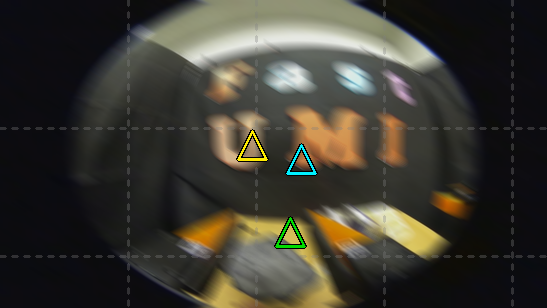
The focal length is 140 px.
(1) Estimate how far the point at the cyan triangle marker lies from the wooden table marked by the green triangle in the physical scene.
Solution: approx. 0.463 m
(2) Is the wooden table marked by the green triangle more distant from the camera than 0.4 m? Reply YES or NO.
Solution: YES
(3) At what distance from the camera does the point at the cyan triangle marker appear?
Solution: approx. 0.677 m
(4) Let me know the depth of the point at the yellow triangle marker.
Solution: approx. 0.715 m
